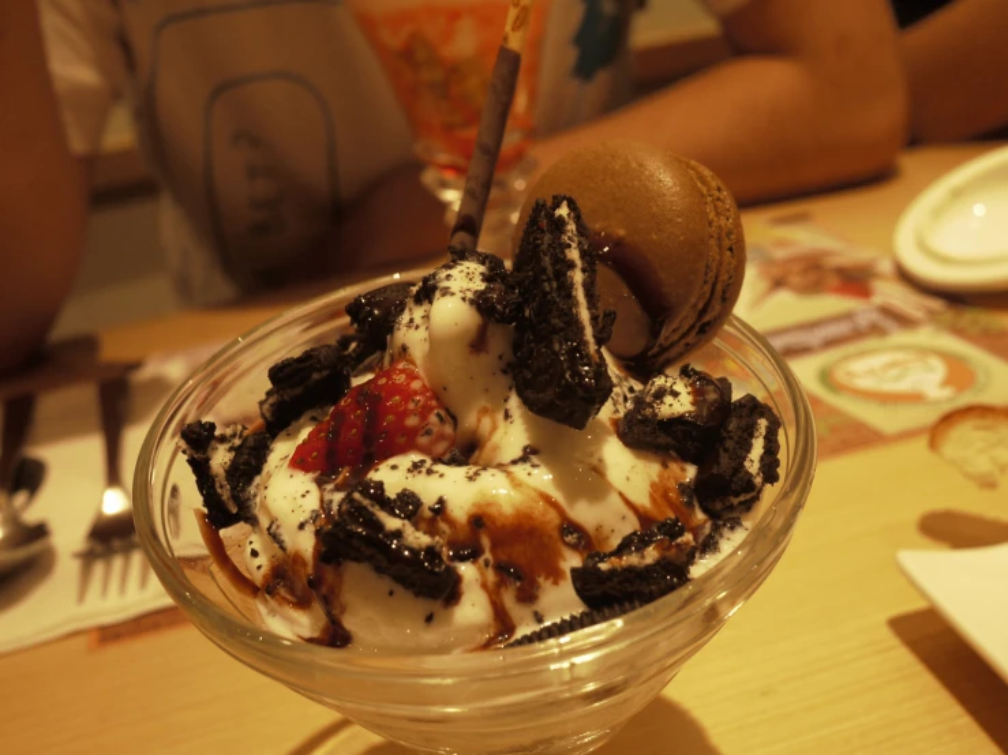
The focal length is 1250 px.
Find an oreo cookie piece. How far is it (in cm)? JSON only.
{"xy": [559, 318], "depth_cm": 22.9}
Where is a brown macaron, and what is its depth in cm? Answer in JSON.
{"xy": [654, 244], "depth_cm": 26.5}
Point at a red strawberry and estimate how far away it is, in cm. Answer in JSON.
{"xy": [378, 424], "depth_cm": 24.2}
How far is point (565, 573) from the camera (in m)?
0.227
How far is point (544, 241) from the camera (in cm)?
23.7
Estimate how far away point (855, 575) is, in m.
0.302
